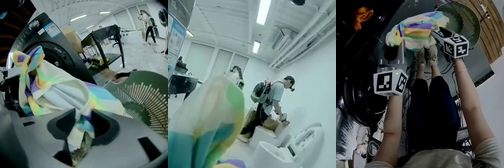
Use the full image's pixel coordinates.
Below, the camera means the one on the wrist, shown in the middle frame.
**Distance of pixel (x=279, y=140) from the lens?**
Pixel (x=279, y=140) sits about 206 cm away.

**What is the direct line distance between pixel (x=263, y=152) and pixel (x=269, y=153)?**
Just about 7 cm.

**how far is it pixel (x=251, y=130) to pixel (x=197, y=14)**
Estimated: 379 cm.

